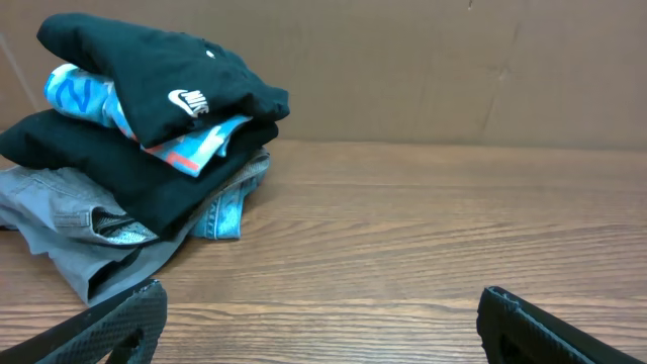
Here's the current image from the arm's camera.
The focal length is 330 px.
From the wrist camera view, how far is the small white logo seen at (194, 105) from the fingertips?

230 mm, roughly.

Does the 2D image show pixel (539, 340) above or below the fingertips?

In the 2D image, pixel (539, 340) is below the fingertips.

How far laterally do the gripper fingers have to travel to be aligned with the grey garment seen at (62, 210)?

About 220 mm left, I think.

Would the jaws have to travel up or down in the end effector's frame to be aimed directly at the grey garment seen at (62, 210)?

Move the gripper down.

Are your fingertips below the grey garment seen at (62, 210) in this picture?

Yes.

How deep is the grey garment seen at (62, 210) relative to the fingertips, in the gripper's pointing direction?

Around 163 mm forward.

